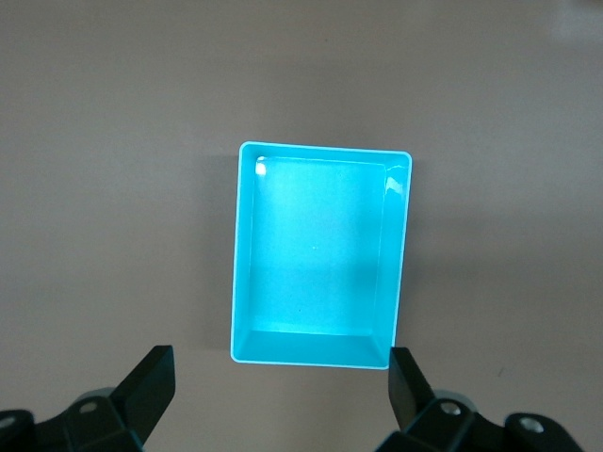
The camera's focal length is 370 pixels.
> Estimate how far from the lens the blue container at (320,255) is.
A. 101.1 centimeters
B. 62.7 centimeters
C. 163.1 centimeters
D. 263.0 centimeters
B
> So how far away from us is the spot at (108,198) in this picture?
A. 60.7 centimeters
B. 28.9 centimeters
A
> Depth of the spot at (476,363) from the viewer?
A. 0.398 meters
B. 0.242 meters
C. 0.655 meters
C
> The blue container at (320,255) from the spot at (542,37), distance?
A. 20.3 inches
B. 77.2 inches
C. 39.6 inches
A
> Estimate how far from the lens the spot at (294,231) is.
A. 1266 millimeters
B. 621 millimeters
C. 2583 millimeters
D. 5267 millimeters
B
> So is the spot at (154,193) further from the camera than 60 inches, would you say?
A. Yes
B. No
B
